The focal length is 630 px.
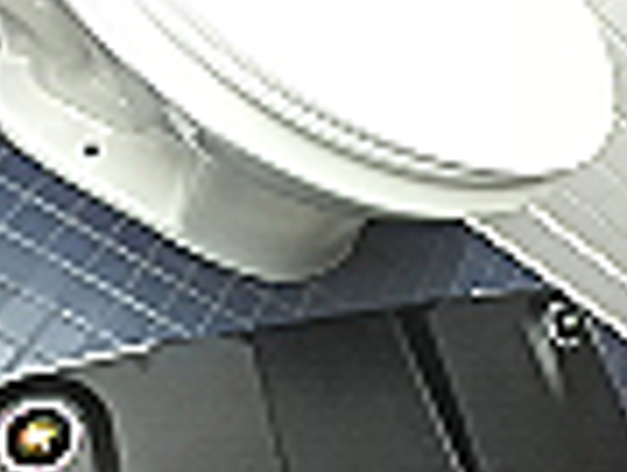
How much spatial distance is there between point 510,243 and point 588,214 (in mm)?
171

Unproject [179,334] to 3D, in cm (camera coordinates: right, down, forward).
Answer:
(-16.9, 12.9, 83.9)

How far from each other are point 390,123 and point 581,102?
0.22m

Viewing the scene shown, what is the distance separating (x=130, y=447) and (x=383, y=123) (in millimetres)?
315

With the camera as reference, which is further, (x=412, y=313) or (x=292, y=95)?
(x=412, y=313)

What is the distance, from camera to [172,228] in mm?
863

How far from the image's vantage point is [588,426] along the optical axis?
0.66 metres

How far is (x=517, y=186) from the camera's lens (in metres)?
0.54

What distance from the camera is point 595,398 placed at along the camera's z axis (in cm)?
67.7

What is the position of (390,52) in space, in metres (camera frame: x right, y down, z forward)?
(0.060, -0.139, 0.490)

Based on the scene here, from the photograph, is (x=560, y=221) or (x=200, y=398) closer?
(x=200, y=398)

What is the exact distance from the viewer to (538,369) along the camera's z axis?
0.67 metres

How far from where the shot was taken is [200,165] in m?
0.79

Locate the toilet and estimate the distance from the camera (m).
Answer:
(228, 207), 0.789 m

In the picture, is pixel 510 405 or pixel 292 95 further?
pixel 510 405

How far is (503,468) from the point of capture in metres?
0.60

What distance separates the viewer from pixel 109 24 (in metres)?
0.48

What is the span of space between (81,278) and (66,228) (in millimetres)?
67
